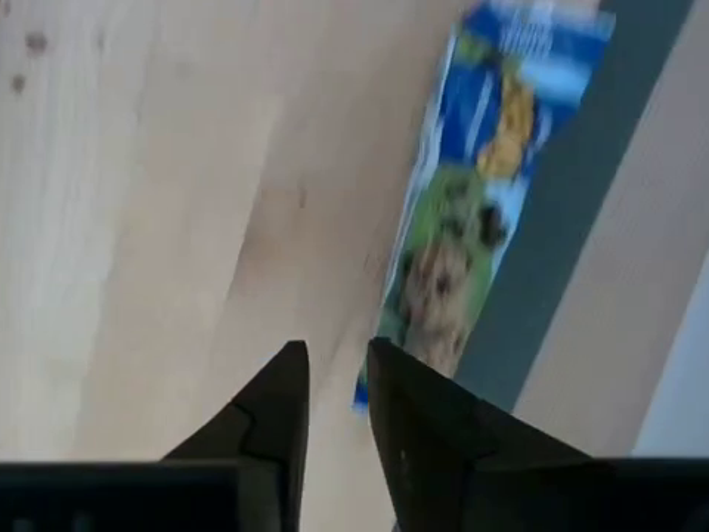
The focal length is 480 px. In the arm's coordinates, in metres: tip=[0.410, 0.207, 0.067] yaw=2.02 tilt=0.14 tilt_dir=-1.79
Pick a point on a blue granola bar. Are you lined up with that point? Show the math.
Blue granola bar: pixel (479, 207)
Spot straight below the gripper: (338, 277)
Gap right in the image ~ 0.039 m
Gap up in the image ~ 0.029 m
Image right, in the arm's axes = (cos(yaw), sin(yaw)) = (cos(2.02), sin(2.02)) = (-0.434, 0.901)
Image up, in the arm's axes = (-sin(yaw), cos(yaw)) = (-0.901, -0.434)
Move = gap right * image right + gap up * image up = 0.039 * (-0.434, 0.901) + 0.029 * (-0.901, -0.434) = (-0.043, 0.023) m
Target = tip + move = (0.410, 0.207) + (-0.043, 0.023) = (0.367, 0.230) m
Distance to move = sqrt((-0.043)**2 + 0.023**2) = 0.049 m
Lined up (within 0.02 m)? 0.049 >= 0.02, so no
